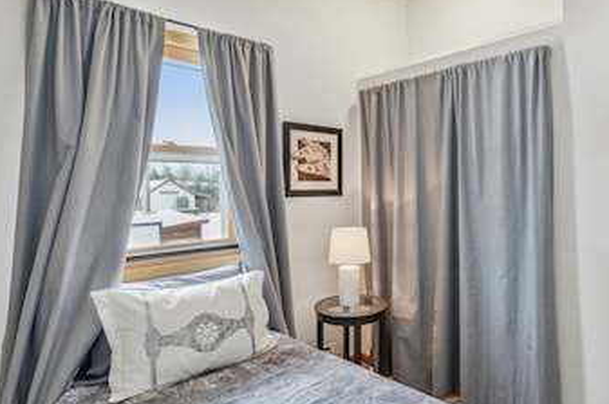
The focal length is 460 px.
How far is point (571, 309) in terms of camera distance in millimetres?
2055

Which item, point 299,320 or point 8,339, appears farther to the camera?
point 299,320

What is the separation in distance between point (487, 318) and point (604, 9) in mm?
1674

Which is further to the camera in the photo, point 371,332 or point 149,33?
point 371,332

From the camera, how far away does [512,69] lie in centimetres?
221

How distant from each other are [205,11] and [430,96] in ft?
4.41

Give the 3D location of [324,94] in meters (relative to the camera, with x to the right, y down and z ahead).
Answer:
(0.16, -0.72, 3.03)

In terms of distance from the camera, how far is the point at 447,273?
2602mm

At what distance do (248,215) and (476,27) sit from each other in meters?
1.93

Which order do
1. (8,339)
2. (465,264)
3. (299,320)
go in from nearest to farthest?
(8,339)
(465,264)
(299,320)

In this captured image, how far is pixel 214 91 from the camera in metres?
2.49

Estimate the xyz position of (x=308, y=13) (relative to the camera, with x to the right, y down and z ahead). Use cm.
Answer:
(5, -121, 293)

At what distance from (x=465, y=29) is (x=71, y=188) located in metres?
2.47

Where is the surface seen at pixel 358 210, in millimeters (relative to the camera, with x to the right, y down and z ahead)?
(417, 55, 3236)

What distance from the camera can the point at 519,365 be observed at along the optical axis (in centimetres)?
221

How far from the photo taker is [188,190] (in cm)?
266

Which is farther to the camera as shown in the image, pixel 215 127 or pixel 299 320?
pixel 299 320

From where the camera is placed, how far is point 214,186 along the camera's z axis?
2.74 metres

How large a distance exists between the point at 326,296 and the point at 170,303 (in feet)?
4.08

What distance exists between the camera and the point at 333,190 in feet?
10.1

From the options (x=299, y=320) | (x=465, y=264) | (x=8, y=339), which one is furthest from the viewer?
(x=299, y=320)

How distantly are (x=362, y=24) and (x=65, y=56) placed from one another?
1880 millimetres

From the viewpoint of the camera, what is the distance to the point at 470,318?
245cm
